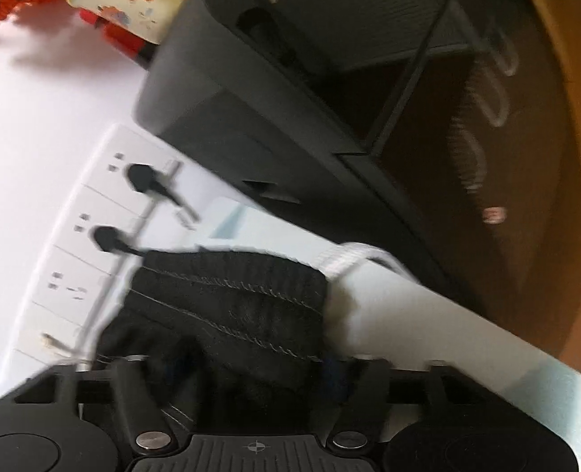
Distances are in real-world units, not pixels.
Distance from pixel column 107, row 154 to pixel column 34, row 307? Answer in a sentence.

The segment joining pixel column 34, row 307 and pixel column 107, row 154 has a length of 21.5cm.

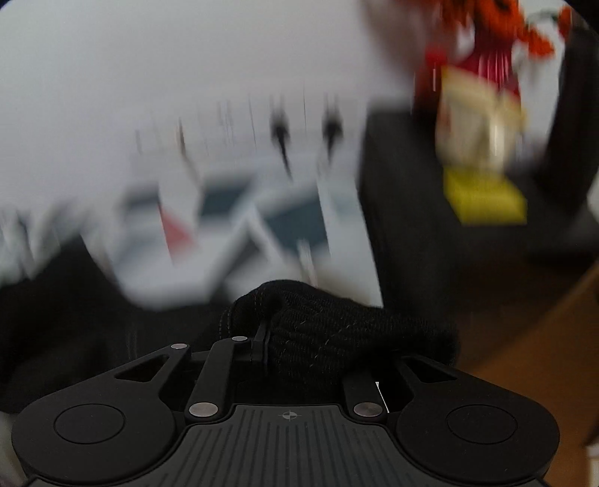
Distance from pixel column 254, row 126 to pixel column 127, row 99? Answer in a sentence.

The segment joining pixel column 127, row 99 and pixel column 254, row 126 has a length of 21.4cm.

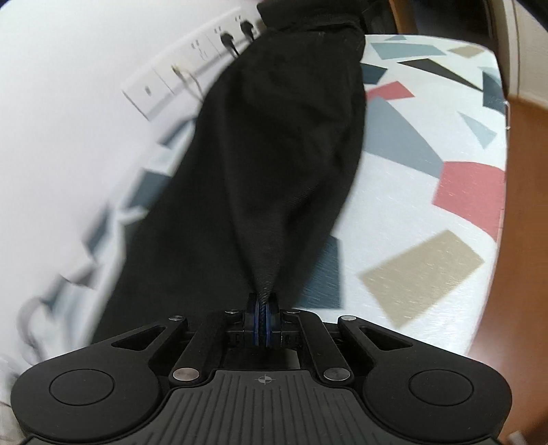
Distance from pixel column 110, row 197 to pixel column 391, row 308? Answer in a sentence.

The segment joining pixel column 391, row 308 and pixel column 110, row 197 has a length of 50.6cm.

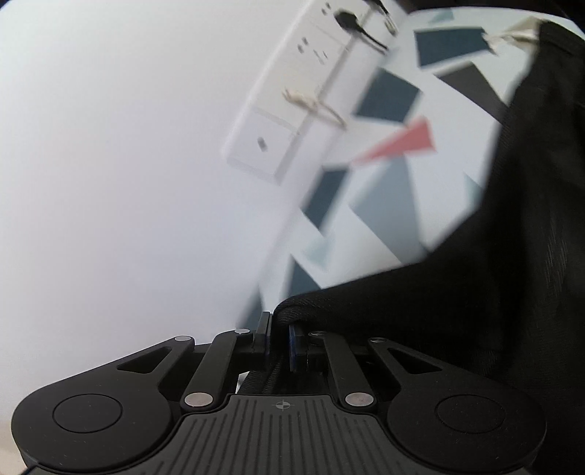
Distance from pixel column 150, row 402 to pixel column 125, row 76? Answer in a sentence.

The segment joining pixel column 125, row 76 and pixel column 150, row 402 has a length of 38.2cm.

